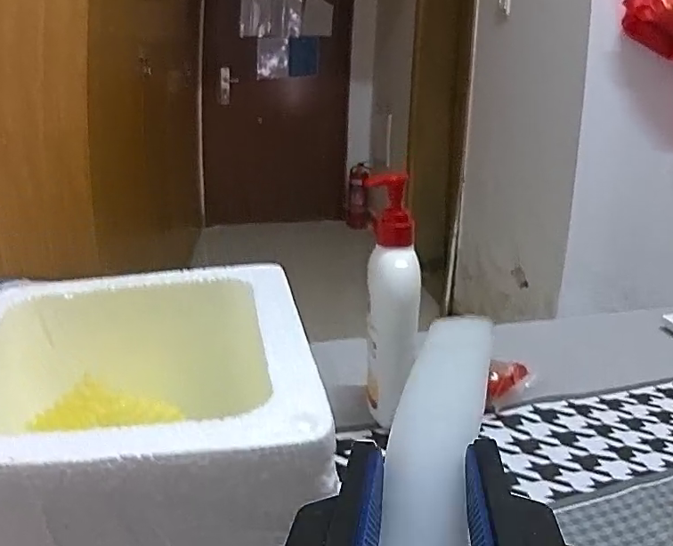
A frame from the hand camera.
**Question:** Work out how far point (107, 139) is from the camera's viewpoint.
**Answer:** Around 1.436 metres.

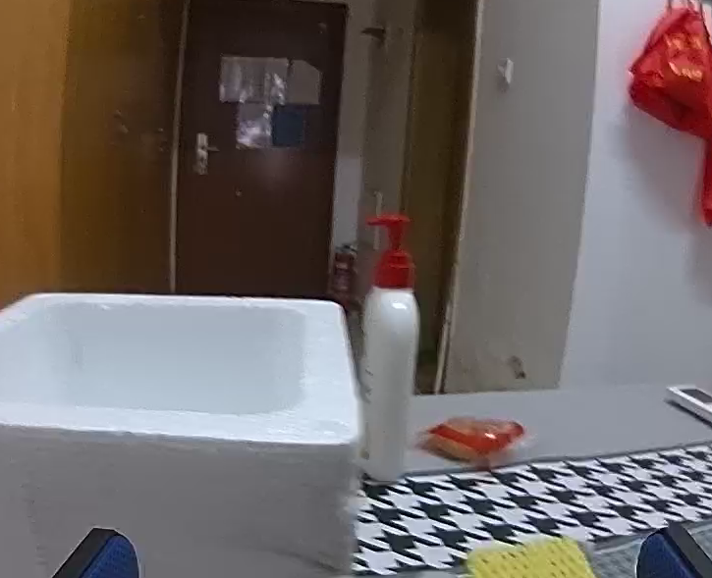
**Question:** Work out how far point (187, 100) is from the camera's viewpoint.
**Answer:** Around 3.643 metres.

